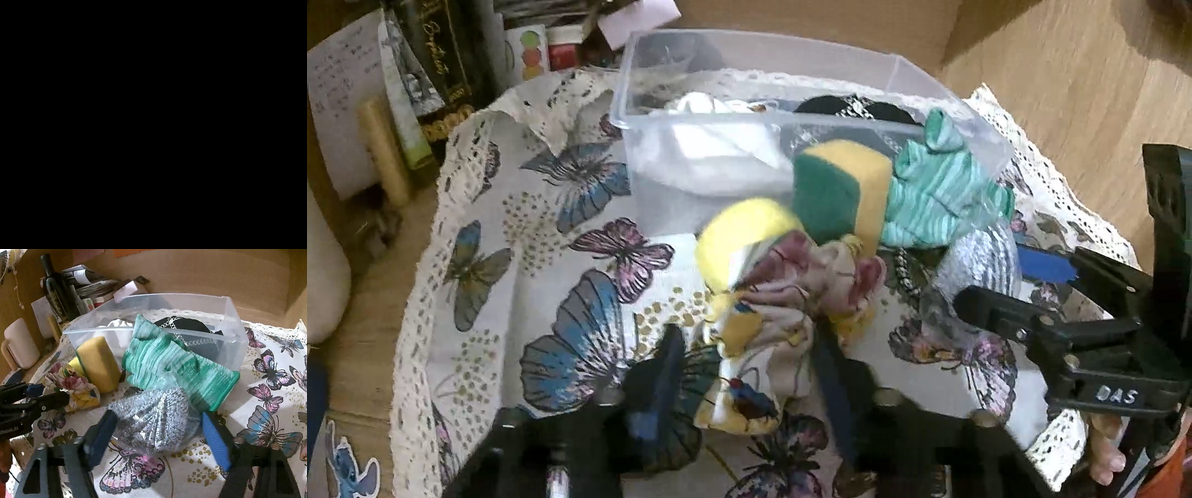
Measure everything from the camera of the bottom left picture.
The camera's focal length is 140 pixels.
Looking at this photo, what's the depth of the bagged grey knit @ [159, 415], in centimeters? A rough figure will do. About 10 centimeters
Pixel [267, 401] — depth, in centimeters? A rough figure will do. About 12 centimeters
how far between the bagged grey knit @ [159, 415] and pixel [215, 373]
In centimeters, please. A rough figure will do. About 6 centimeters
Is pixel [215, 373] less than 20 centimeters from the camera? Yep
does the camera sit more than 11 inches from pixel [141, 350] Nope
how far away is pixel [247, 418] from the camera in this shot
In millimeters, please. About 117 millimeters
